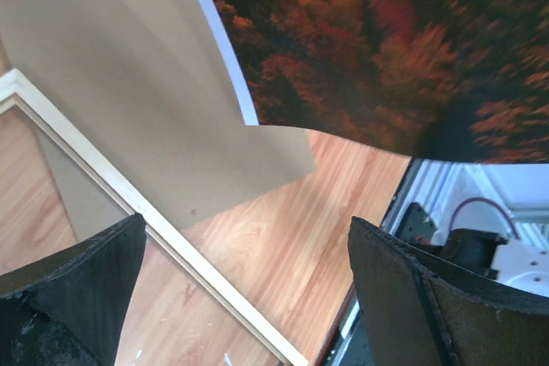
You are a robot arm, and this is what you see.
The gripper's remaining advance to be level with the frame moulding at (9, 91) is 6.1 in.
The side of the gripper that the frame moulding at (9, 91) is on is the left.
